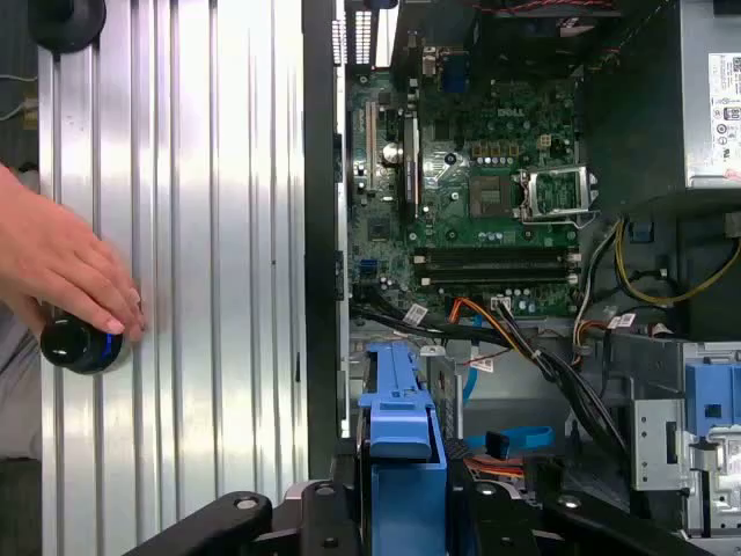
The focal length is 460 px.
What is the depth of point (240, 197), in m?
0.46
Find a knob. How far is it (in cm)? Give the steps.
Pixel: (76, 345)
Edges: (73, 372), (92, 325)
Size in pixels = √((92 − 73)² + (372 − 325)²) = 51 px
Physical size ≈ 4.6 cm
Distance = focal length × physical size / size in pixels = 460 × 4.6 / 51 = 41.5 cm
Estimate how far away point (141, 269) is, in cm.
46.0
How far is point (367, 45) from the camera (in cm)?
40.4
